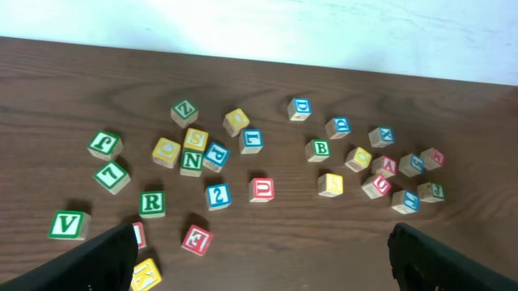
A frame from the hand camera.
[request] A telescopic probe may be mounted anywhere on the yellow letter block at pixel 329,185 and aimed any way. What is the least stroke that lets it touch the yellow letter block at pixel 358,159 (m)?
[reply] ~0.047 m
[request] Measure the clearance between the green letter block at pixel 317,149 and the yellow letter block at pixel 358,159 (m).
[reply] ~0.045 m
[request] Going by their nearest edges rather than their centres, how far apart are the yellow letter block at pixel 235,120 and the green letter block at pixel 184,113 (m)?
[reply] ~0.042 m
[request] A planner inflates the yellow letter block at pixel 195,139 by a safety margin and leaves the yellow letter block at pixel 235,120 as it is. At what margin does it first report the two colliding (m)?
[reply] ~0.039 m
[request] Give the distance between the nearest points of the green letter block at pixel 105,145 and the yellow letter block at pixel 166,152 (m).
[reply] ~0.045 m
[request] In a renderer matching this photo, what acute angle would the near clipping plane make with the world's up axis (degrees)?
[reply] ~62°
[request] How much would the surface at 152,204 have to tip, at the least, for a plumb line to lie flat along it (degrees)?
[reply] ~88°
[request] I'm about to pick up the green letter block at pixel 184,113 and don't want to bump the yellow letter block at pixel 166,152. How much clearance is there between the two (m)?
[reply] ~0.038 m
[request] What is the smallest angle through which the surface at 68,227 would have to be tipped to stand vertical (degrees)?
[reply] ~90°
